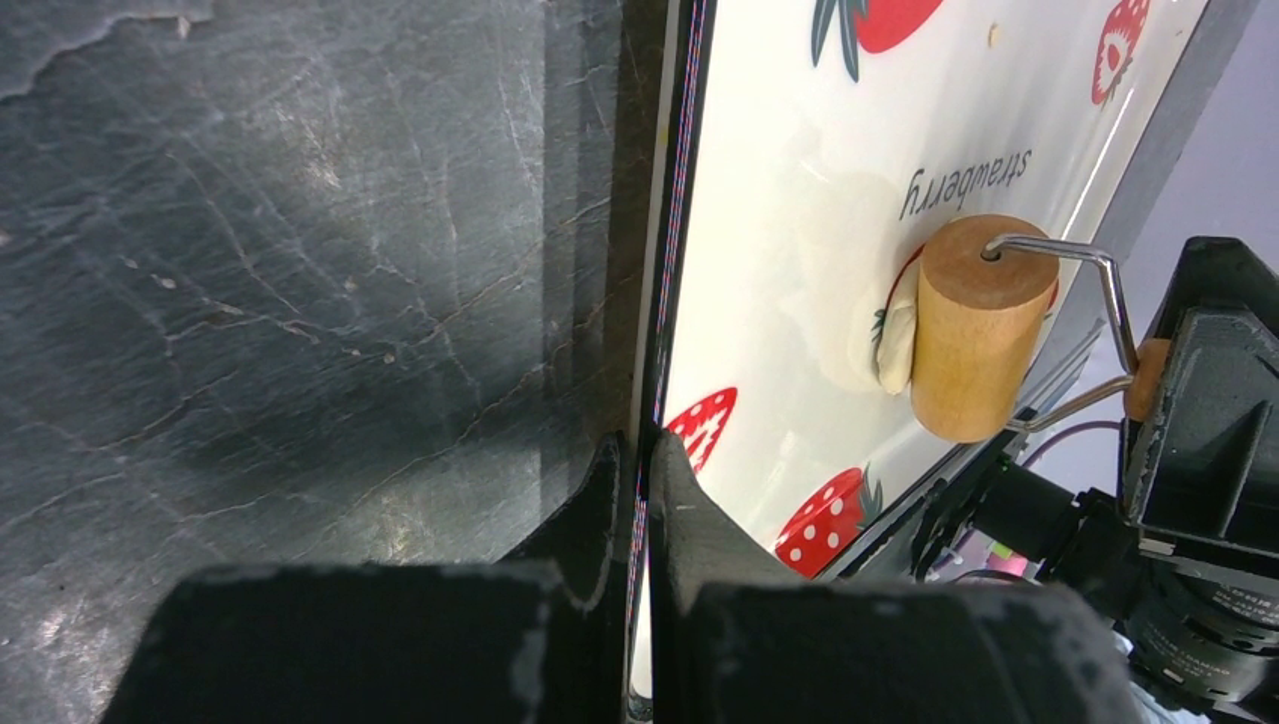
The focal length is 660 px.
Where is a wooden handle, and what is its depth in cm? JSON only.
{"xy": [984, 297], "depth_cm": 21.0}
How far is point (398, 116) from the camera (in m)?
0.09
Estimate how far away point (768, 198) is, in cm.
15.3
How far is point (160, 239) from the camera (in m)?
0.08
